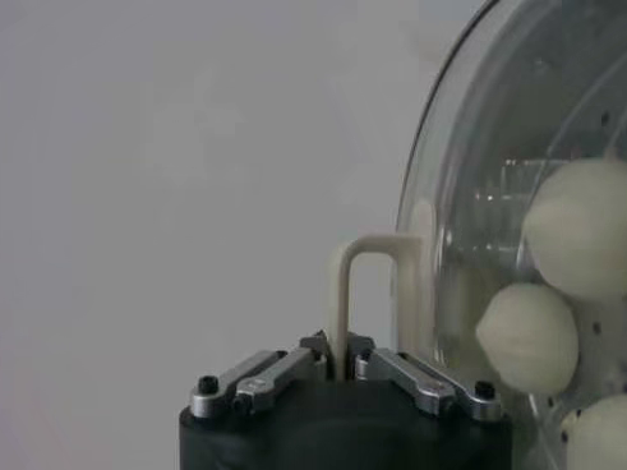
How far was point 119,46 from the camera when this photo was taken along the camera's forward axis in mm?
518

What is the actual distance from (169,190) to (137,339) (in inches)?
6.92

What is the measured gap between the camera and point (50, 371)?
18.61 inches

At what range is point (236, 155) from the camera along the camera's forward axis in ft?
1.68

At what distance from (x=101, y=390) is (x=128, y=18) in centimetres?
44.7

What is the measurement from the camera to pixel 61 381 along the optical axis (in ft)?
1.55

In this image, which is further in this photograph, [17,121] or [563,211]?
[17,121]

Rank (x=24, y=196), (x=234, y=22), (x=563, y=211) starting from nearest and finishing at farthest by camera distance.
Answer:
(x=563, y=211) → (x=24, y=196) → (x=234, y=22)

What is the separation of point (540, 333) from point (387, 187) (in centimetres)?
29.2

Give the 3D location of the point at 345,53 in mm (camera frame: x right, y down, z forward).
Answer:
(41, -231, 534)

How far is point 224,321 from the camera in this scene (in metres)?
0.49

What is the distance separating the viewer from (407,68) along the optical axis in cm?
53.6

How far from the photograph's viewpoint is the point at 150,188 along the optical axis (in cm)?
50.1

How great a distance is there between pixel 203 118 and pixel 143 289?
216 millimetres

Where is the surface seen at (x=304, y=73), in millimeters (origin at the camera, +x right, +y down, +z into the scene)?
(-11, -202, 527)

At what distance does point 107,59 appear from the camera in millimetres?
515

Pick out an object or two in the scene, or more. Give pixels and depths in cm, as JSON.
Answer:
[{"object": "baozi", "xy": [594, 227], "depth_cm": 22.3}]

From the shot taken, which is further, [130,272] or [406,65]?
[406,65]
